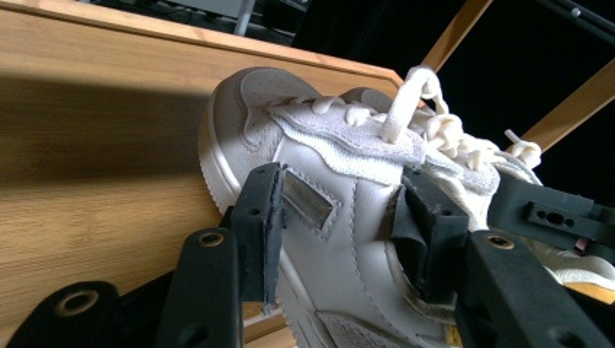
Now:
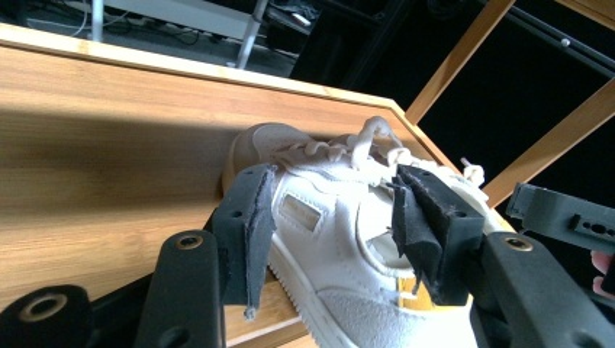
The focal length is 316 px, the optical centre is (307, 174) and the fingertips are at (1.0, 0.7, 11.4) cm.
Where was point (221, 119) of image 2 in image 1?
[198, 85]
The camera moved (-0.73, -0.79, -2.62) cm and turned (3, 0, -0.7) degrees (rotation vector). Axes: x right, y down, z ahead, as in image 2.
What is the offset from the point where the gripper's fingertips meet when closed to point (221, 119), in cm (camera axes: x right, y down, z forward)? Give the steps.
In image 1: (198, 85)
Lens distortion: small
Corrected for the turn = (198, 85) rotated by (-3, 0, 0.7) degrees = (200, 101)
Parallax in x = 200 − 221 = -21 px
Pixels from centre = 200 − 307 = -107 px
Depth = (focal length × move right − pixels from centre × move ahead) ÷ parallax = (316 × (-0.73) − (-107) × (-2.62)) ÷ (-21) = (-230.68 − 280.34) ÷ (-21) = -511.02 ÷ (-21) = 24.3 cm
Right of the camera = (x − centre x) × depth ÷ focal length = (221 − 307) × 24.3 ÷ 316 = -6.6 cm
Down from the camera = (y − centre y) × depth ÷ focal length = (119 − 174) × 24.3 ÷ 316 = -4.2 cm
From the fingertips = (right, down, depth) − fingertips = (-6.6, -4.2, 24.3) − (1.0, 0.7, 11.4) = (-7.6, -4.9, 12.9) cm
Is that point where the fingertips would close? no
